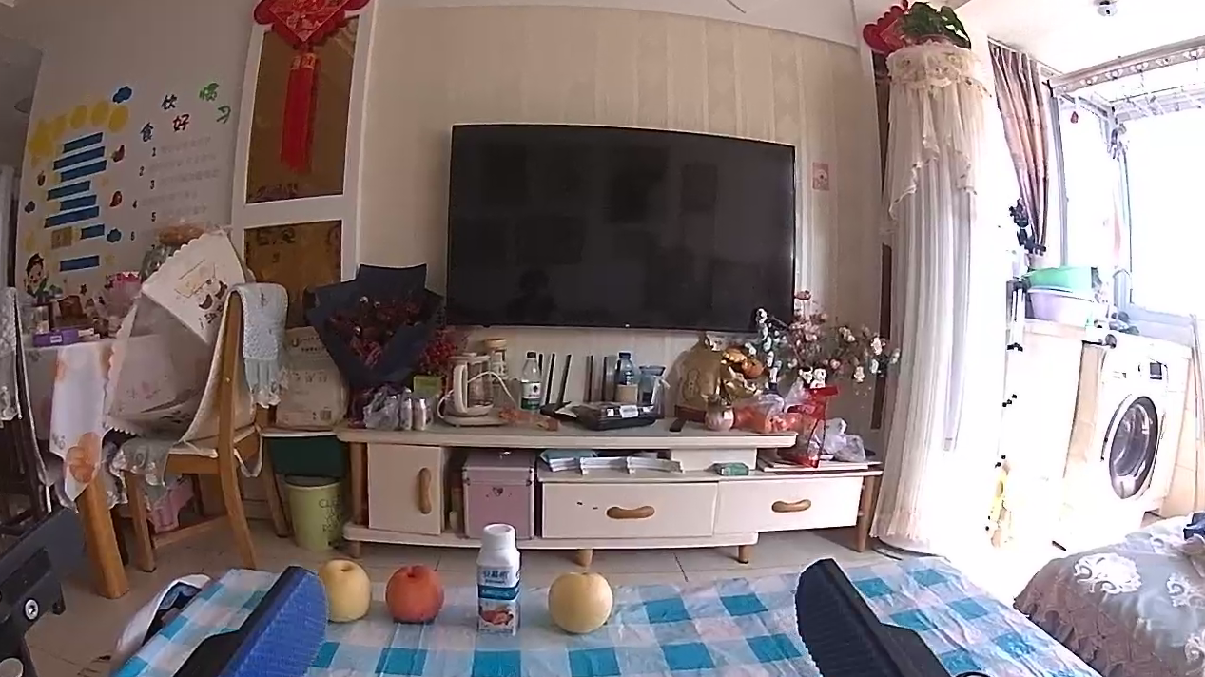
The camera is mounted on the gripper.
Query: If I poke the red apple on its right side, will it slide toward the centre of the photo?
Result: No.
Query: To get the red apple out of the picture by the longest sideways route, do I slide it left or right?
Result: Right.
